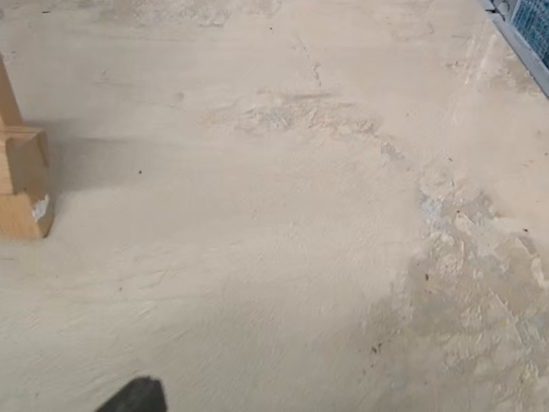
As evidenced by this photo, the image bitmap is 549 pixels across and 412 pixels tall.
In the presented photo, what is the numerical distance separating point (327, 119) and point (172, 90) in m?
0.096

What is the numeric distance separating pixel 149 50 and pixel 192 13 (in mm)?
50

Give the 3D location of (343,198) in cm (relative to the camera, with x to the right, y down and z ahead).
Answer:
(3.8, -0.5, 25.2)

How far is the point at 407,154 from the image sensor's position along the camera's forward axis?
0.888 feet

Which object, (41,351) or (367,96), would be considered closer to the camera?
(41,351)

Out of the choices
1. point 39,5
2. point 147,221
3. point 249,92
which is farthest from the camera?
point 39,5

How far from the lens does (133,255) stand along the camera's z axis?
23.5 cm

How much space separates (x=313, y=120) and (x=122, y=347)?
15.0cm

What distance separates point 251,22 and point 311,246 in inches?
7.49

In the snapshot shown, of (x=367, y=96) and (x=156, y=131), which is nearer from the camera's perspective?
(x=156, y=131)

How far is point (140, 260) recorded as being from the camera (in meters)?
0.234

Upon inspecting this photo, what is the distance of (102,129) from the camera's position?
28.3cm

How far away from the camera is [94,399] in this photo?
0.655 feet

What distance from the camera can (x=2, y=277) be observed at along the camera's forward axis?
232mm

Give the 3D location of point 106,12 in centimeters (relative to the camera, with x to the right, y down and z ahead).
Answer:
(-11.3, -12.8, 35.1)

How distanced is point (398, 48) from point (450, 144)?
9.9 centimetres

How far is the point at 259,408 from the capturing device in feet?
0.635

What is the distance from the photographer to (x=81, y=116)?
29.0 centimetres

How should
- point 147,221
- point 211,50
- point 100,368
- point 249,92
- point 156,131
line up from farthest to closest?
point 211,50 → point 249,92 → point 156,131 → point 147,221 → point 100,368

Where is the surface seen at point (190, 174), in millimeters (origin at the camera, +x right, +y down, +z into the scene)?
(-41, -17, 263)

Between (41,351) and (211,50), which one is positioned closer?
(41,351)

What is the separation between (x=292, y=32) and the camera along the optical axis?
13.66 inches

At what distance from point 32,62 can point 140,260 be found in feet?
0.518
